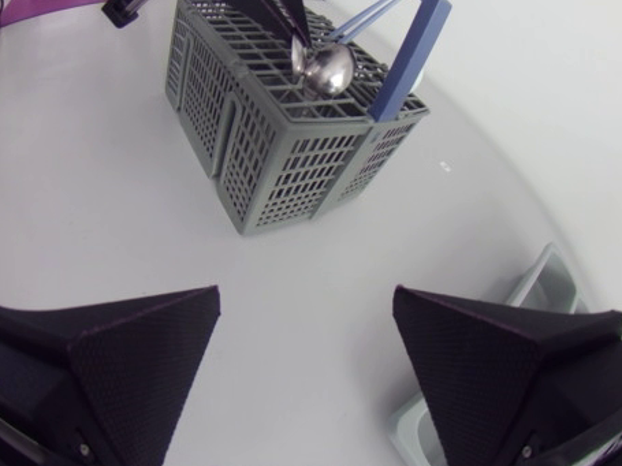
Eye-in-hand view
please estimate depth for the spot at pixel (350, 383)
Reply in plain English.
Seen from the camera, the spot at pixel (350, 383) lies at a depth of 21.1 centimeters.
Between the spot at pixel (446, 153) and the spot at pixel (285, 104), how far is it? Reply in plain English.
The 3D distance between the spot at pixel (285, 104) and the spot at pixel (446, 153) comes to 38.8 centimeters.
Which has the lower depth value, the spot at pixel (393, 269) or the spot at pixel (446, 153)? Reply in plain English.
When the spot at pixel (393, 269) and the spot at pixel (446, 153) are compared by distance to the camera, the closer is the spot at pixel (393, 269).
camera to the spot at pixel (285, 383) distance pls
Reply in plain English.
The image puts the spot at pixel (285, 383) at a depth of 19.5 centimeters.
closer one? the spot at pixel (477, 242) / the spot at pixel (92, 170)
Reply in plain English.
Of the spot at pixel (477, 242) and the spot at pixel (92, 170), the shallower in depth is the spot at pixel (92, 170).
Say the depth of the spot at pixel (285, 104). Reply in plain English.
Along the camera's viewing axis, the spot at pixel (285, 104) is 15.4 centimeters out.
